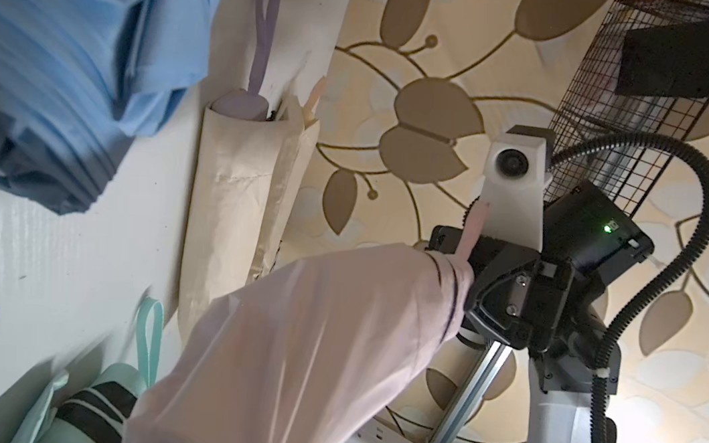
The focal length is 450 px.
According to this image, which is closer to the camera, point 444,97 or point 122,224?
point 122,224

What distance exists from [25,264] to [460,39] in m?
0.664

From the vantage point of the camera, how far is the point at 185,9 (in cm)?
9.2

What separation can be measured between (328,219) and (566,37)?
16.27 inches

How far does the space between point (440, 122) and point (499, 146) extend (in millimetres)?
363

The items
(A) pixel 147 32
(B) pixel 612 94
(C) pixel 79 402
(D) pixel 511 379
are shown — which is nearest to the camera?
(A) pixel 147 32

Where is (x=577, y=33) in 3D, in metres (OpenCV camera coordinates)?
(0.283, -0.233, 0.679)

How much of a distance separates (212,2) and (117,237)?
0.127 meters

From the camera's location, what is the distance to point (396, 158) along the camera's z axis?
756mm

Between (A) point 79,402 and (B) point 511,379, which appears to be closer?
(A) point 79,402

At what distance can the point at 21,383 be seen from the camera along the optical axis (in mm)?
152

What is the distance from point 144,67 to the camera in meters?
0.082

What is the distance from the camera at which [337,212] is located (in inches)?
31.37

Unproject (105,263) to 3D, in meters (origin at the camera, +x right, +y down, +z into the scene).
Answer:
(-0.116, 0.019, 0.190)

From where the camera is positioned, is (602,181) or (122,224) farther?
(602,181)

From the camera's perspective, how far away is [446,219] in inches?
30.66

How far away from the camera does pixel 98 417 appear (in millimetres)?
181

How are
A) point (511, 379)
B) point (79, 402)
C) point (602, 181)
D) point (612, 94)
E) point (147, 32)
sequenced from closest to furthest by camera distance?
point (147, 32) → point (79, 402) → point (612, 94) → point (602, 181) → point (511, 379)

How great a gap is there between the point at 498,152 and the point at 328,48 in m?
0.297

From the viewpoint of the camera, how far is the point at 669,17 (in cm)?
54.6

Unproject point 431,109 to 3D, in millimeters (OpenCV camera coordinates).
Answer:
(108, -158, 726)

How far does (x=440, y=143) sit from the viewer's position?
2.432ft

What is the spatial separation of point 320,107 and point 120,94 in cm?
67.2
